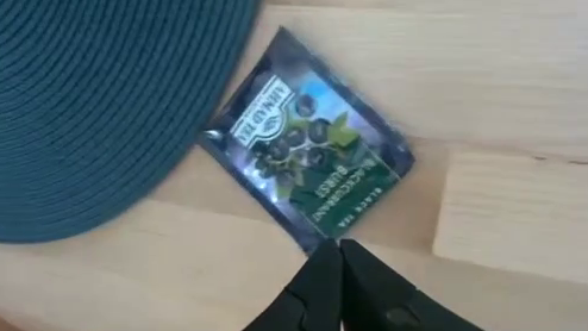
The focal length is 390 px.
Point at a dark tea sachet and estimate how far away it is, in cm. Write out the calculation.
Pixel: (307, 151)
Edge pixels: (243, 82), (368, 208)
Span in pixels = sqrt((368 - 243)^2 + (208 - 82)^2) = 177 px
Real span ≈ 7.4 cm
Depth = focal length * real span / span in pixels = 390 * 7.4 / 177 = 16.3 cm
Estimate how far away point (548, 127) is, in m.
0.133
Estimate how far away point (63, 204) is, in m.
0.212
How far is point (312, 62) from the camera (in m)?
0.152
